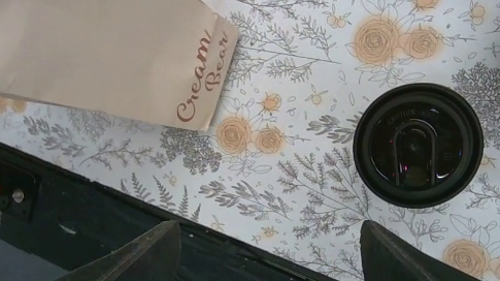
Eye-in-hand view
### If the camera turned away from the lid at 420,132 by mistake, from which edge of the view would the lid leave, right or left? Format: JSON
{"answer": "right"}

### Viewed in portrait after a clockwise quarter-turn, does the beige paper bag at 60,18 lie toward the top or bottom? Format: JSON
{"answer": "top"}

